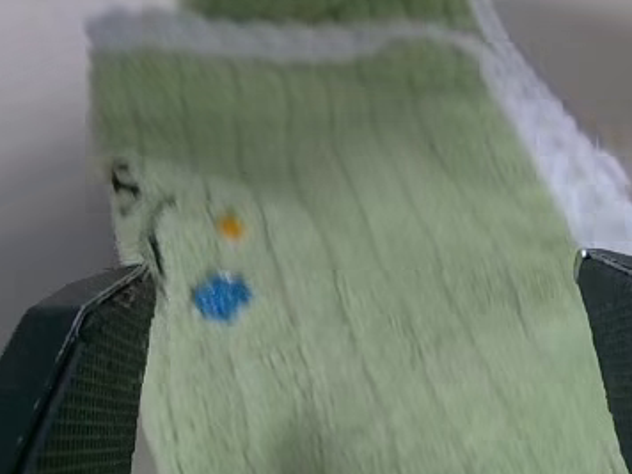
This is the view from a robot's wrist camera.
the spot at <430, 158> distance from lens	18.9 cm
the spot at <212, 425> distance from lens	13.8 cm
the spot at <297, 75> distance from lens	20.4 cm
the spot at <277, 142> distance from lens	19.0 cm
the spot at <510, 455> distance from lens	13.5 cm
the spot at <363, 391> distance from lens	14.2 cm
